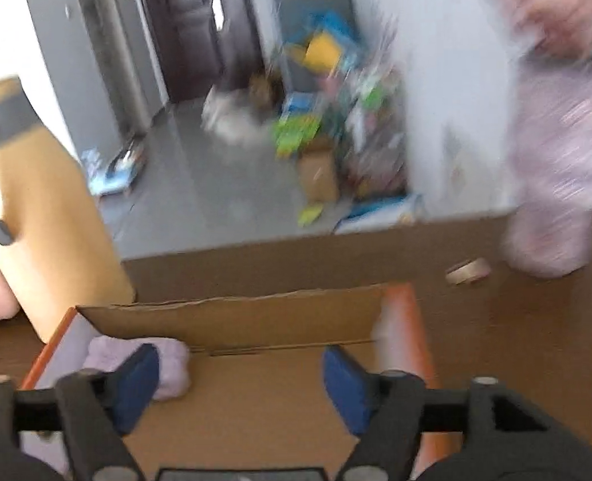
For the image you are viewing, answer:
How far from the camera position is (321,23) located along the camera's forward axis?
7.473 ft

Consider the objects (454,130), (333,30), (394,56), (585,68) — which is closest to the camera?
(585,68)

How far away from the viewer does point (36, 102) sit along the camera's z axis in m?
2.30

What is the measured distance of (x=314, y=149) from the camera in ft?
7.22

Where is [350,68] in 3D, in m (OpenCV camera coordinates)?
(0.298, -0.891, 2.084)

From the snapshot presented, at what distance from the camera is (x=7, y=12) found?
194.2cm

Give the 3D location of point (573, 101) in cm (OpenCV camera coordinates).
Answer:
(27.2, -13.4, 33.2)

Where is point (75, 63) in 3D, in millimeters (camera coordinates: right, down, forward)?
(-1566, -1318, 2613)

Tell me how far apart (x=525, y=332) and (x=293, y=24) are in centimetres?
273.2

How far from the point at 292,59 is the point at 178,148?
4.051 feet

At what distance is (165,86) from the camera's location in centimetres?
442.0

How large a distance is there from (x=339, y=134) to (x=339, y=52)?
48.1cm

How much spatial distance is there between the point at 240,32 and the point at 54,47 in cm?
229.8

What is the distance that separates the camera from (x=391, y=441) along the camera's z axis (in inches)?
2.67

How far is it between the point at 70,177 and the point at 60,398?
1.275 feet

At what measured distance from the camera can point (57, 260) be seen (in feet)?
1.29

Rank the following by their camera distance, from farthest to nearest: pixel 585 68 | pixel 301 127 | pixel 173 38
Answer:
1. pixel 173 38
2. pixel 301 127
3. pixel 585 68

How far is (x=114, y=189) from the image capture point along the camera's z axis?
8.942 feet

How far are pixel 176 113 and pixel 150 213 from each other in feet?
7.48

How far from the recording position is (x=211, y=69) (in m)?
4.35

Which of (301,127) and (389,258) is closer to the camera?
(389,258)

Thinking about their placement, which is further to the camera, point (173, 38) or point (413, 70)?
point (173, 38)

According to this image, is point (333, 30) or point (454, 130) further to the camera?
point (333, 30)
